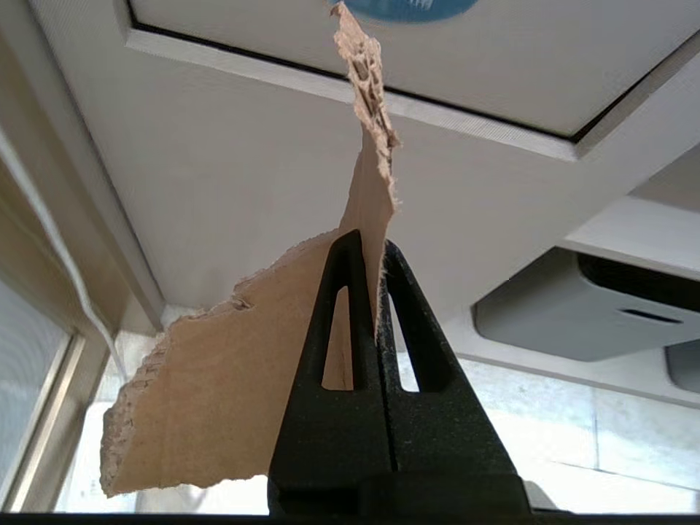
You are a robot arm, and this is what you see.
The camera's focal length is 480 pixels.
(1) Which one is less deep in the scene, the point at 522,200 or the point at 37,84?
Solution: The point at 37,84, by the look of it.
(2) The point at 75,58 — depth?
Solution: I'd say 11.3 inches.
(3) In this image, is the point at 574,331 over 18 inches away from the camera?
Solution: yes
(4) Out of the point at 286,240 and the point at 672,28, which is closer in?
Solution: The point at 672,28 is closest.
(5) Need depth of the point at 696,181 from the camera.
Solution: Approximately 19.7 inches.
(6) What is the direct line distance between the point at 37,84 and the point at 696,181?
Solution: 23.3 inches or so.
